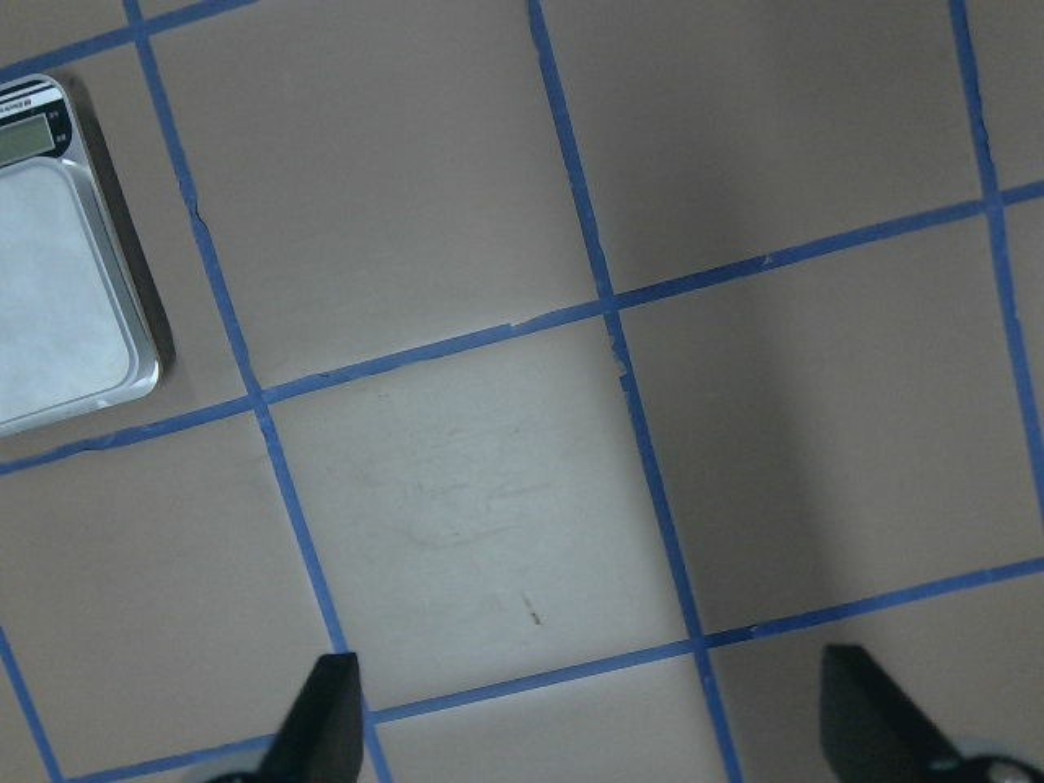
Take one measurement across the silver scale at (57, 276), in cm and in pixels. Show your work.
True span ≈ 19.1 cm
Edge pixels: (87, 111), (87, 411)
Apparent span = 411 - 111 = 300 px
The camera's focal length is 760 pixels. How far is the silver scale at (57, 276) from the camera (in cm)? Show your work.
Distance from the camera = focal length × true span / apparent span = 760 × 19.1 / 300 = 48.4 cm
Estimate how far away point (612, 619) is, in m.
0.516
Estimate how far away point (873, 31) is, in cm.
44.8
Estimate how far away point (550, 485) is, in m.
0.503
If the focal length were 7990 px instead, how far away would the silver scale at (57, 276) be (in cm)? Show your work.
Distance from the camera = focal length × true span / apparent span = 7990 × 19.1 / 300 = 508.7 cm
